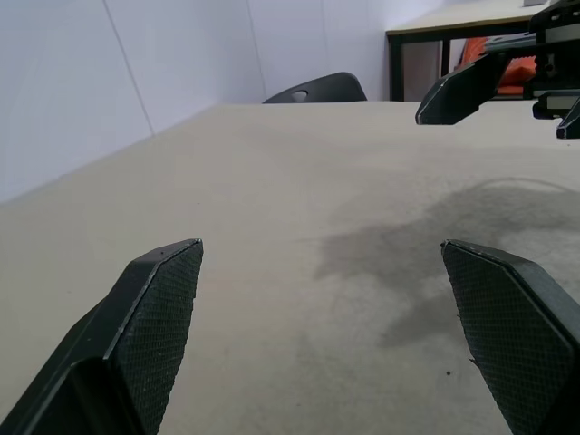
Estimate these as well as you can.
Q: please estimate depth for pixel column 354, row 228
A: Roughly 302 mm
Q: What's the camera depth reading for pixel column 550, row 237?
A: Roughly 256 mm
Q: Out of pixel column 401, row 187 and pixel column 287, row 289, which one is the farther away?
A: Pixel column 401, row 187
Q: Give me the range from the camera to pixel column 383, row 281.
A: Roughly 244 mm
Q: Judging from the image, how far is pixel column 401, row 187 from pixel column 260, row 317?
A: Roughly 198 mm
